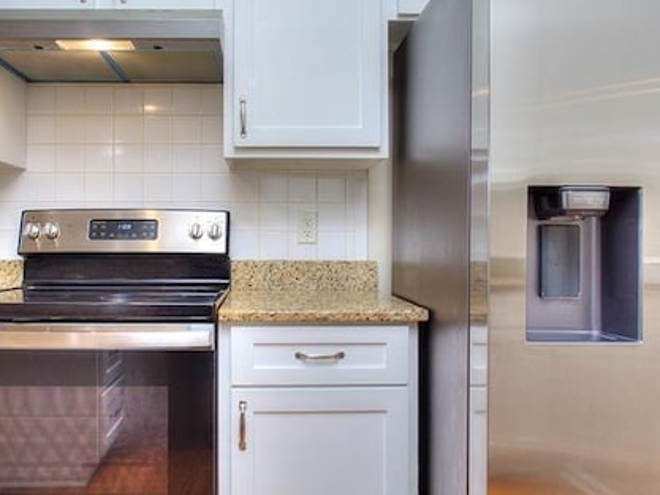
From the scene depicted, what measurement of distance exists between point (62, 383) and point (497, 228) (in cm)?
110

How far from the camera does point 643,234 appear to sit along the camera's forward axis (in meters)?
1.12

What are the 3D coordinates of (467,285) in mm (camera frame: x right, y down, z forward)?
(294, 82, 1133)

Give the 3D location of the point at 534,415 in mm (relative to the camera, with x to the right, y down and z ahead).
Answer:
(415, 347, 1099)

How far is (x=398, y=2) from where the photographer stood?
151cm

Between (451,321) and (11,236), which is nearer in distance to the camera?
(451,321)

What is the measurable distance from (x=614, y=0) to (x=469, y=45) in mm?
298

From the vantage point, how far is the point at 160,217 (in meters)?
1.67

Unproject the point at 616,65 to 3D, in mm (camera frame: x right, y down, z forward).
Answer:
(587, -380, 1102)

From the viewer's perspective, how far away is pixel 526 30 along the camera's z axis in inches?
42.1

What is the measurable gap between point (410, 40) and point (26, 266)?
1508 mm

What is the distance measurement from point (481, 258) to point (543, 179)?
20cm

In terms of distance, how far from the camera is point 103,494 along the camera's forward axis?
1.22 m

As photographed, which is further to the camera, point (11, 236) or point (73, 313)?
point (11, 236)

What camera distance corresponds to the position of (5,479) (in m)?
1.18

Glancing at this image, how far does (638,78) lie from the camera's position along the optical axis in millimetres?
1110

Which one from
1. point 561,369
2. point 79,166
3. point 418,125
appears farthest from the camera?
point 79,166

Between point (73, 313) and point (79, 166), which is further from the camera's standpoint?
point (79, 166)

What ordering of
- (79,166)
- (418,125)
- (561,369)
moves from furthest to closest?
(79,166) > (418,125) > (561,369)

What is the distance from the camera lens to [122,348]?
1.19 metres

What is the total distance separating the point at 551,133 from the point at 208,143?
1162 millimetres

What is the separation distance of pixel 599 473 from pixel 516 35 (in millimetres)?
930

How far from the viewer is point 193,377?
124 centimetres
